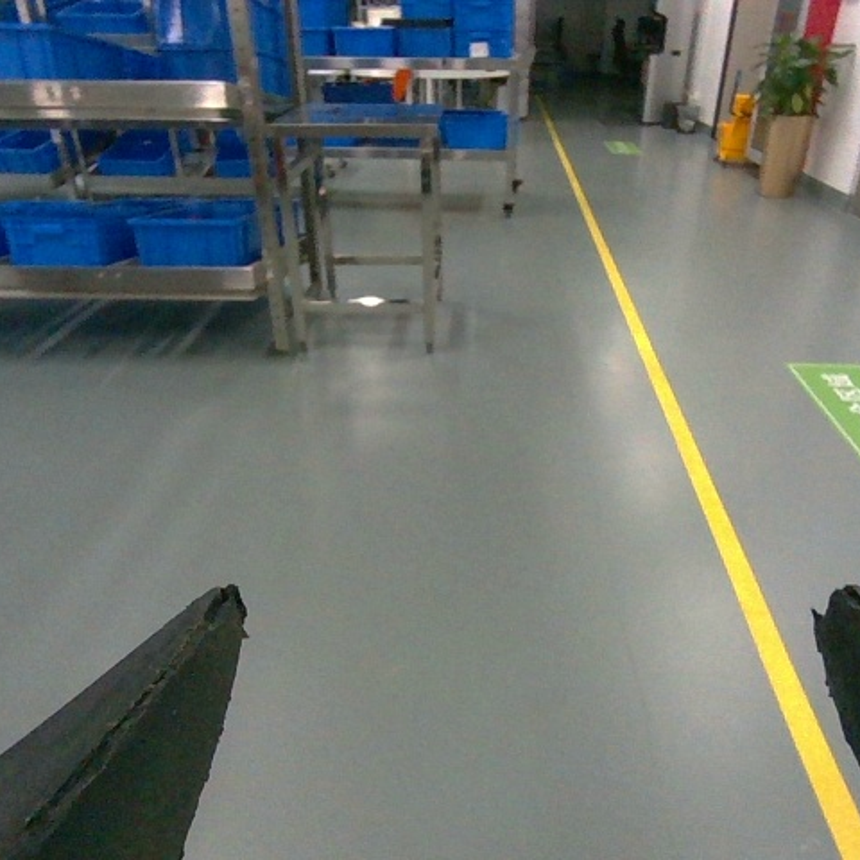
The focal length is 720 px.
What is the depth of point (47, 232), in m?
2.284
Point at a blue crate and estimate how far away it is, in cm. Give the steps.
Position in the image: (192, 233)
Endpoints: (135, 233), (258, 233)
Span in the image = 258 - 135 = 123 px
Real span ≈ 37.8 cm
Distance from the camera = focal length * real span / span in the image = 720 * 37.8 / 123 = 221.3 cm
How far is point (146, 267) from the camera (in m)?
2.277
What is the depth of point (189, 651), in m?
0.083
